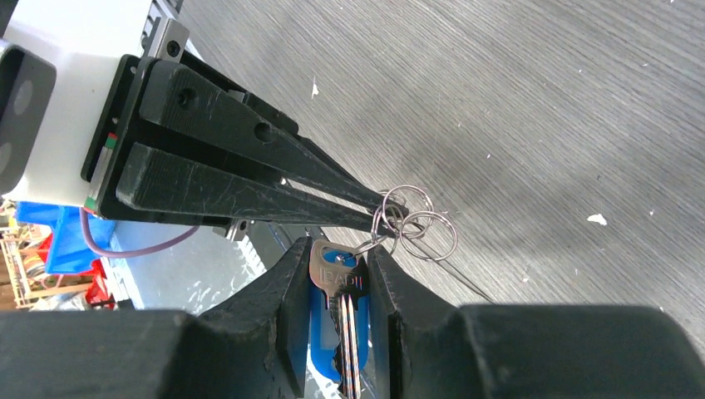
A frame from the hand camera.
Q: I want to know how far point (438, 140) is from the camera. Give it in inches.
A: About 11.7 in from the camera.
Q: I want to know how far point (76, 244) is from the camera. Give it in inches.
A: About 28.3 in from the camera.
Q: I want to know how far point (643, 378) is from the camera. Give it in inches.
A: About 1.2 in from the camera.
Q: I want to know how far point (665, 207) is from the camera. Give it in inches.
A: About 8.2 in from the camera.
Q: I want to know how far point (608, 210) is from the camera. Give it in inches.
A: About 8.9 in from the camera.
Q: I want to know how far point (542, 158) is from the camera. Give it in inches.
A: About 9.8 in from the camera.
